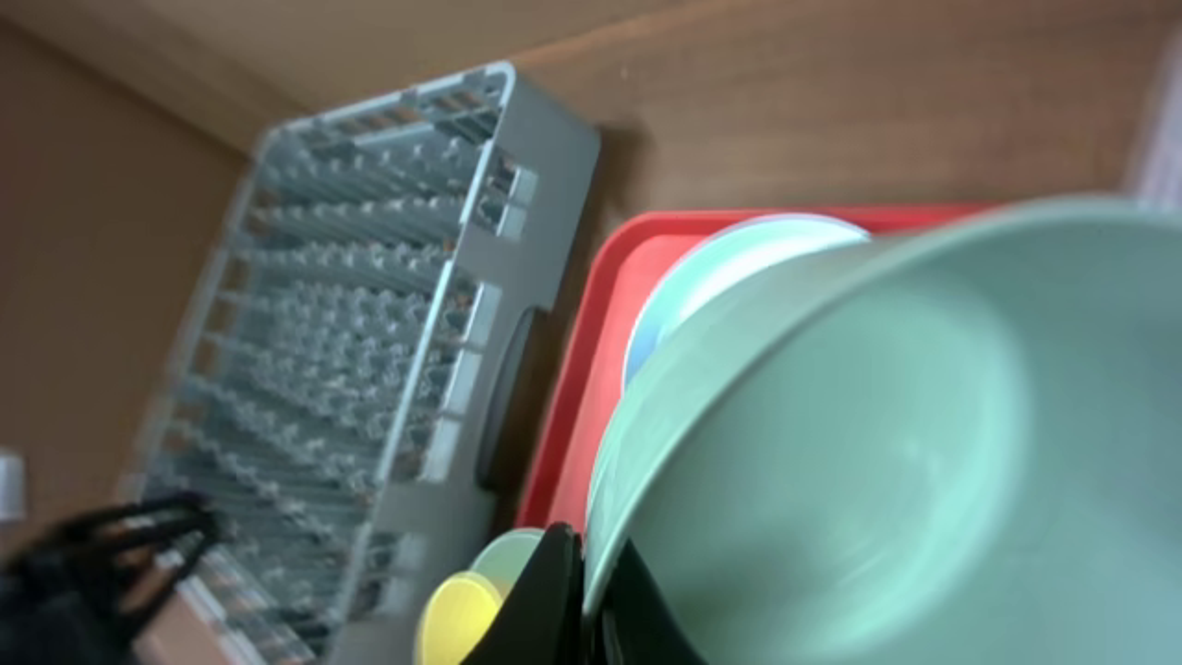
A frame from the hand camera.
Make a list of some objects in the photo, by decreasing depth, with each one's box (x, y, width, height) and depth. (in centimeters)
- gray dish rack: [129, 63, 469, 602]; 62.3 cm
- red tray: [517, 205, 467, 327]; 44.3 cm
- yellow cup: [416, 571, 86, 94]; 34.4 cm
- light green cup: [584, 198, 598, 467]; 14.3 cm

